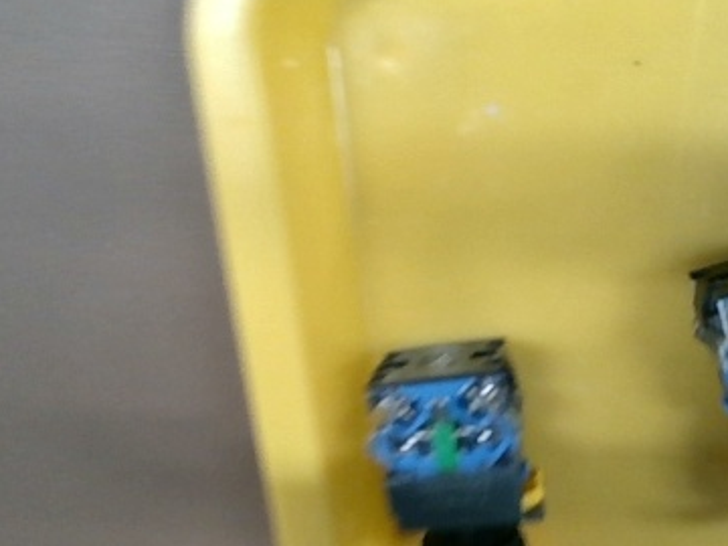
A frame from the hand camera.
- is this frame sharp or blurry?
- It's fairly blurry and soft, though the main shapes and colours are still readable.
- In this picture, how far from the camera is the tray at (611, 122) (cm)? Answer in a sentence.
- From where the picture was taken, the tray at (611, 122) is about 19.0 cm away.
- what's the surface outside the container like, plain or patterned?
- plain grey-brown, no clear pattern
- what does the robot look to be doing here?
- probably picking small parts from a bin
